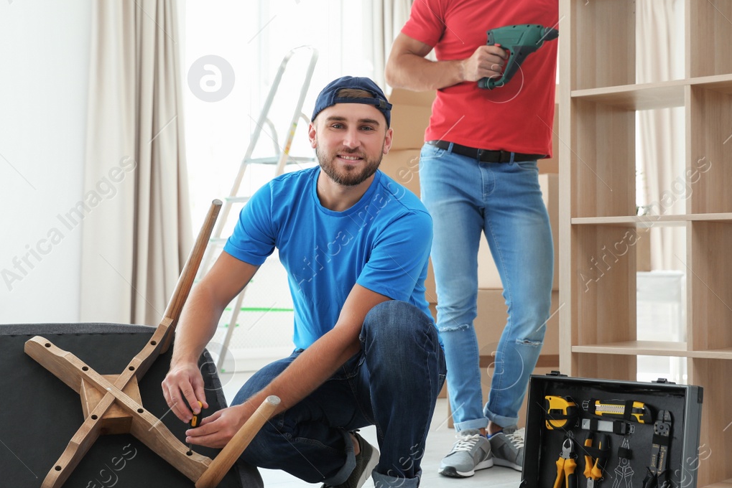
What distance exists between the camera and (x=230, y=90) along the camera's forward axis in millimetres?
5544

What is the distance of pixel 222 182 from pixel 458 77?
324 centimetres

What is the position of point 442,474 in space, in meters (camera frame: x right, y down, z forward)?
(0.19, 0.58, 2.45)

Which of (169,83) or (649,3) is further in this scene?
(649,3)

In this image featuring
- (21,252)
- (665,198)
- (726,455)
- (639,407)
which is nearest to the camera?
(639,407)

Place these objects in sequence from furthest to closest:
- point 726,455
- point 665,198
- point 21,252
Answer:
1. point 665,198
2. point 21,252
3. point 726,455

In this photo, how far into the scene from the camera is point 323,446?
192 cm

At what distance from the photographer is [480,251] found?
3.91 m

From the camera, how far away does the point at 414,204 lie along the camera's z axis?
187 cm

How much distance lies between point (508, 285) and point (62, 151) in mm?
3064

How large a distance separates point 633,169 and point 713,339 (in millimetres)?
500

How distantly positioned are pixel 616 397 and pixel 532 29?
3.30ft

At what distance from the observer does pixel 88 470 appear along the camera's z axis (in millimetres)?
1823

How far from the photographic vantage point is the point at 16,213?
185 inches

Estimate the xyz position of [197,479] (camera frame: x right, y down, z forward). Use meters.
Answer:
(-0.31, 0.43, 1.80)

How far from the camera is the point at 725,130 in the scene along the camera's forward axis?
235 centimetres

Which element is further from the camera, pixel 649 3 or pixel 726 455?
pixel 649 3

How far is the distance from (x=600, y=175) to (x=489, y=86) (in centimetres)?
36

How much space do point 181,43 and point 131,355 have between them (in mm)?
3472

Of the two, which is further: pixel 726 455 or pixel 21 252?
pixel 21 252

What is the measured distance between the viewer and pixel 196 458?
181 cm

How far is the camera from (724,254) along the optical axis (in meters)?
2.35

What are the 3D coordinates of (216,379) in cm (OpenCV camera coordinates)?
(-31, 28, 202)
